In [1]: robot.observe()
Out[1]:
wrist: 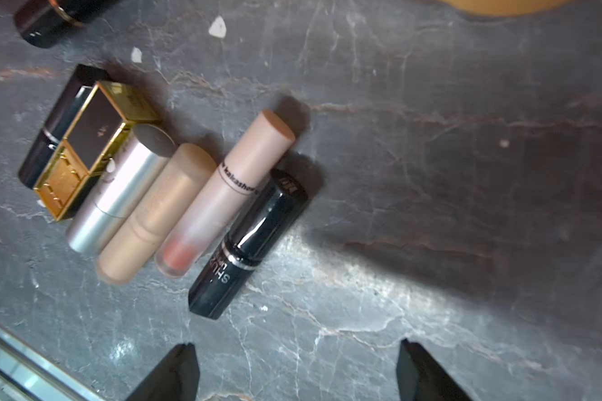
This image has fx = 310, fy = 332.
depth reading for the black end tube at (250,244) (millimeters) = 132
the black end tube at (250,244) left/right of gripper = left
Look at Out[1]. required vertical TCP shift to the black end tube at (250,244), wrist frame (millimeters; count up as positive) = 9
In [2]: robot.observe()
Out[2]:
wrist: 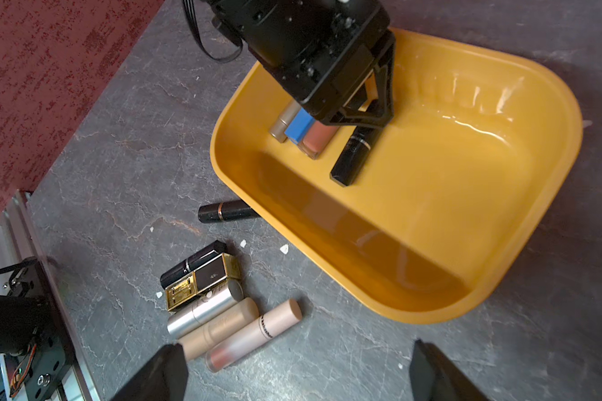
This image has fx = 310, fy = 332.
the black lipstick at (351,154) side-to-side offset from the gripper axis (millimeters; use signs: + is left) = -48
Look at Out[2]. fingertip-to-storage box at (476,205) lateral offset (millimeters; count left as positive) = -131
